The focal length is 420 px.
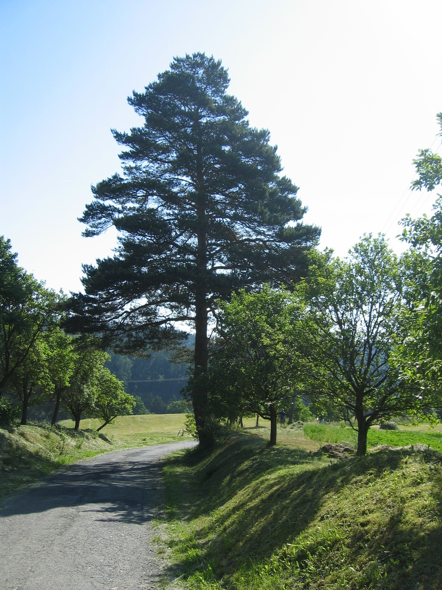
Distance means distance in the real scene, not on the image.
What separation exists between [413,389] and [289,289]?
45.0 feet

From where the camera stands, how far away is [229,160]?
74.4 ft

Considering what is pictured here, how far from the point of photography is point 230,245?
2323cm

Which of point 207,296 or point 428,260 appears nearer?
point 428,260

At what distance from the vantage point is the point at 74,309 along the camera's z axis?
21250 mm

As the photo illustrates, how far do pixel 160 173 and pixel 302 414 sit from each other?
36.9 meters

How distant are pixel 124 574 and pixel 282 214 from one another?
1931 centimetres

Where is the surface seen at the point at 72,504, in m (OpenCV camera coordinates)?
(-4.13, 5.81, 11.71)

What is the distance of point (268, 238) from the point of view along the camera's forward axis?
75.7 feet

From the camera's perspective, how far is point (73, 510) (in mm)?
10938

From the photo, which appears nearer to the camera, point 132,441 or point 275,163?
point 275,163

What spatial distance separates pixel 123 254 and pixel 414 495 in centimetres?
1916

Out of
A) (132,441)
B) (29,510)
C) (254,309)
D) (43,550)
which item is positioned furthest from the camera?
(132,441)

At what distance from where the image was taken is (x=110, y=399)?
44.4m

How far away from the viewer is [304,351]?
10.4m

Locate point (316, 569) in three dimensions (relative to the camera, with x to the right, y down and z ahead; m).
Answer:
(1.22, 3.48, 5.34)

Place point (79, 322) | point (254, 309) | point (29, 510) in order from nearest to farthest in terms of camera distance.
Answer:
point (29, 510) → point (254, 309) → point (79, 322)

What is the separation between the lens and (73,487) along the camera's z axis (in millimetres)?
14539

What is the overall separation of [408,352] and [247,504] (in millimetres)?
5914

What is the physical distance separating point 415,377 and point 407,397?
10.3 feet

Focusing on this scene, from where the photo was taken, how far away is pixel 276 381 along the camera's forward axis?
52.3 feet

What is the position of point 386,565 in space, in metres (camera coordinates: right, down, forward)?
(1.81, 2.97, 4.63)

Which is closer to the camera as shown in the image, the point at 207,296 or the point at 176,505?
the point at 176,505
